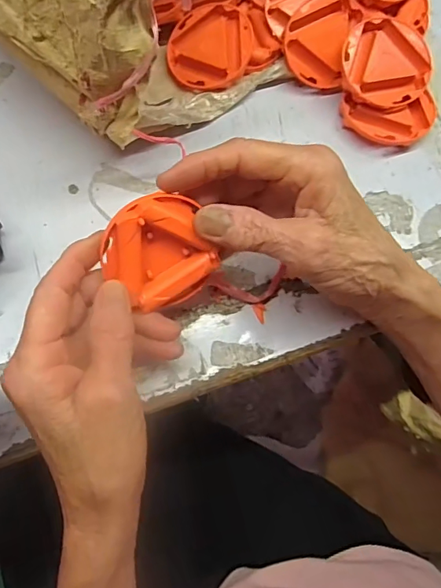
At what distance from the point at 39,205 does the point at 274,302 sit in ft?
0.547

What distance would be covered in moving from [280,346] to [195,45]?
0.221 metres

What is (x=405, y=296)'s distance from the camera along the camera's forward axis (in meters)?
0.242

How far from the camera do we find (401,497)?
95.2cm

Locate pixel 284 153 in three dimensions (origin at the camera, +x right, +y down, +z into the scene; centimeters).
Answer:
(3.0, -7.0, 21.9)

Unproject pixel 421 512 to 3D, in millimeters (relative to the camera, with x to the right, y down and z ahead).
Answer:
(341, 366, 935)

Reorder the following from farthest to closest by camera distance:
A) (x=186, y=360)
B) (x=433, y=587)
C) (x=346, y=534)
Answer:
(x=346, y=534), (x=433, y=587), (x=186, y=360)

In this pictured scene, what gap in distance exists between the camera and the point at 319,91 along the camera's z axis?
33.8 cm

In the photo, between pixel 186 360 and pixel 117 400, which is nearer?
pixel 117 400

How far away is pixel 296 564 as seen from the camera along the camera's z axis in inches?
15.87

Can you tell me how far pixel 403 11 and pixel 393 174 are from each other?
12.7 cm

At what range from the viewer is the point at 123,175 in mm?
303

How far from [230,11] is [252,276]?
0.633ft

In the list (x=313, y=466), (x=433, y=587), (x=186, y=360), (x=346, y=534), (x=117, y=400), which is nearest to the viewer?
(x=117, y=400)

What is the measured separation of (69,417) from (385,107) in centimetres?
27.9

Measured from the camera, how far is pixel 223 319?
0.287 m

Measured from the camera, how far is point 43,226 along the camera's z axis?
0.287 metres

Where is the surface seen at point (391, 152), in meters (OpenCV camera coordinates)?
(0.121, -0.105, 0.334)

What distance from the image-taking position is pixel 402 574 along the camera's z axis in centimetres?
42.3

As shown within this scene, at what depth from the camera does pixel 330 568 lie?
0.404 m

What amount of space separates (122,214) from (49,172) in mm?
113

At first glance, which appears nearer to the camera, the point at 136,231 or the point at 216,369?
the point at 136,231
